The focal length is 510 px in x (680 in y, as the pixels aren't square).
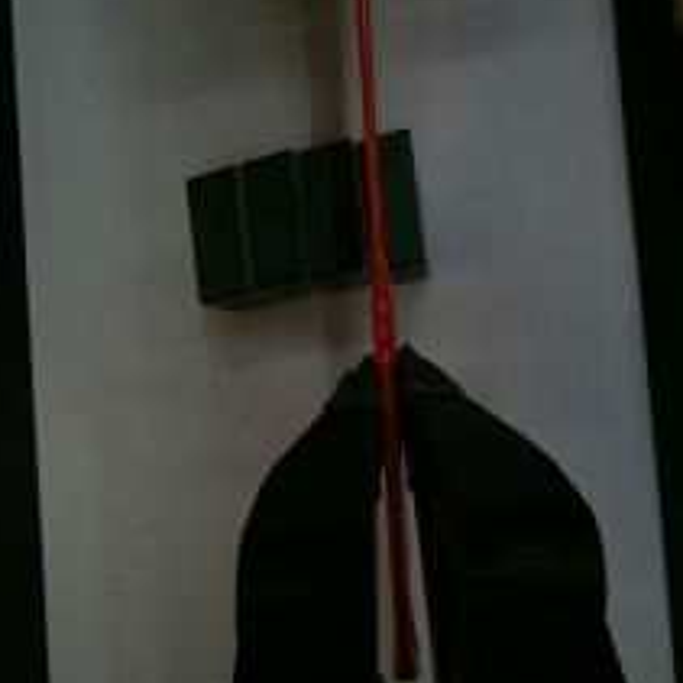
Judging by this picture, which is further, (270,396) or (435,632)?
(270,396)

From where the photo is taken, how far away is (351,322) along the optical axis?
21.1 centimetres

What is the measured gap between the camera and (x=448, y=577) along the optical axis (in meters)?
0.105

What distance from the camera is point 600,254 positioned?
0.192 meters

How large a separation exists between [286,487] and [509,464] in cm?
3.8

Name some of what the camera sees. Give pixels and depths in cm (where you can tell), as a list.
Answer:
- knife [383, 315]
- roll [305, 218]: 17.9 cm

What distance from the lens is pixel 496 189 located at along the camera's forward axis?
0.655 ft

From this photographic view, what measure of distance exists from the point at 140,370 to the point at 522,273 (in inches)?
6.58

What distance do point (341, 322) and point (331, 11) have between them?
0.098 m

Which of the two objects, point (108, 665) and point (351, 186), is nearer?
point (351, 186)

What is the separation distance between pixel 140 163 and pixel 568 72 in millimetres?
183

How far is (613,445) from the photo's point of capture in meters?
0.192

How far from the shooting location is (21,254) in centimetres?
23.9

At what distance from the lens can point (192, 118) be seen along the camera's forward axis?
224mm

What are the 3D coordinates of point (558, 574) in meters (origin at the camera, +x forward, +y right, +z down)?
(0.070, 0.031, 0.025)

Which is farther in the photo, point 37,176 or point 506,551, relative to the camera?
point 37,176

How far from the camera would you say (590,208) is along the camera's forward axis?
19.3 cm

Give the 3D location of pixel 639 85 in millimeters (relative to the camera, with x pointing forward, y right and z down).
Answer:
(189, 115, -74)
